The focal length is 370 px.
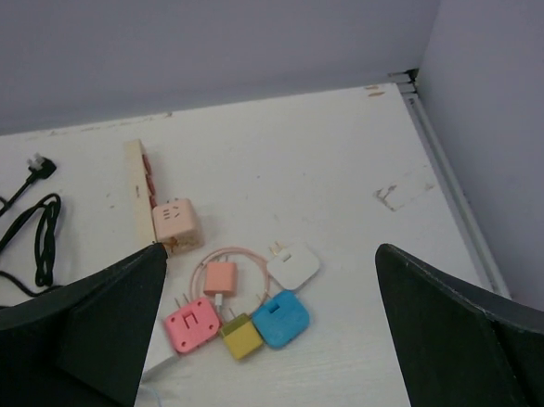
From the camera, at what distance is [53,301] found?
8.7cm

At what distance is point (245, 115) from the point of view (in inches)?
27.30

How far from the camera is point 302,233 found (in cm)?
55.0

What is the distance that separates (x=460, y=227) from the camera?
54.4 cm

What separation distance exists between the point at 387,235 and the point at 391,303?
42.6cm

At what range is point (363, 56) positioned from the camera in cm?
70.0

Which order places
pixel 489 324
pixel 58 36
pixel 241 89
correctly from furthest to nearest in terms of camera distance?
pixel 241 89 → pixel 58 36 → pixel 489 324

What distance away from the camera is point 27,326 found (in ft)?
0.223

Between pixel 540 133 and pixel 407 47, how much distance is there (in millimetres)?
338

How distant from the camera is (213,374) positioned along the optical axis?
0.452 meters

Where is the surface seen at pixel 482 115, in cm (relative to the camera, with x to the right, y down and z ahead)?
(31.9, -13.4, 54.9)

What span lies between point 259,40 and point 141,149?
0.283m

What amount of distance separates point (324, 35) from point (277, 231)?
0.368 m

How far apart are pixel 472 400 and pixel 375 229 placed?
479 mm

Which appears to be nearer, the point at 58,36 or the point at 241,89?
the point at 58,36

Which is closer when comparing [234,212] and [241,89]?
[234,212]

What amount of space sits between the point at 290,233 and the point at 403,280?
1.424 feet

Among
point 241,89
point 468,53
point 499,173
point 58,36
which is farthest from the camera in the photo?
point 241,89

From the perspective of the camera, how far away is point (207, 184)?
614 mm

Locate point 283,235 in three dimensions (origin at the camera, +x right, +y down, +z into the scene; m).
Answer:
(0.018, 0.048, 0.551)

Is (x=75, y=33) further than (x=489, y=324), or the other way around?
(x=75, y=33)

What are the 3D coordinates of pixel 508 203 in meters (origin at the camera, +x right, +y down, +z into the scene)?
(0.336, 0.000, 0.513)

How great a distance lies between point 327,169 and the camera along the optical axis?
0.610 m
